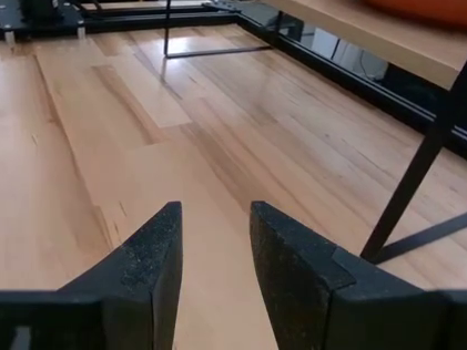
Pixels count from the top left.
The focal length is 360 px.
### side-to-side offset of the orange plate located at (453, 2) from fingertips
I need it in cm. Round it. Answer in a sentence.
Centering the tool tip on the orange plate located at (453, 2) calls for a sideways translation of 15 centimetres right.

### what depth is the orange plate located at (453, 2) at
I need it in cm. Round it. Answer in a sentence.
The z-distance from the camera to the orange plate located at (453, 2) is 22 centimetres.

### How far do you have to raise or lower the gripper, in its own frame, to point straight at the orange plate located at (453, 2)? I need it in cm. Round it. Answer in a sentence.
The gripper's vertical error to the orange plate located at (453, 2), expressed in its own frame, is 7 centimetres up.

